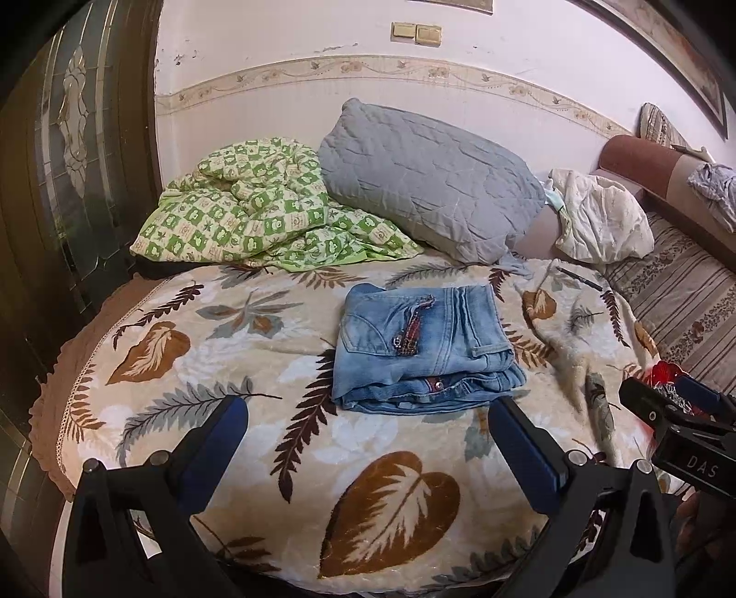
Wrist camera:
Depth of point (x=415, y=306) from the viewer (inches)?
approximately 14.5 inches
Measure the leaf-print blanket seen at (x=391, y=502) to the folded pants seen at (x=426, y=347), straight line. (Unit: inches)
approximately 7.1 inches
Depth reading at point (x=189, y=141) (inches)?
approximately 33.5 inches
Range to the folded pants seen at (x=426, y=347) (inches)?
approximately 13.1 inches
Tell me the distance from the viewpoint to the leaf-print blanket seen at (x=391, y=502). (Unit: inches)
approximately 9.0 inches
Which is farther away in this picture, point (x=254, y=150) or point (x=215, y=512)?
point (x=254, y=150)
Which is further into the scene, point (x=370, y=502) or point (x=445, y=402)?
point (x=445, y=402)
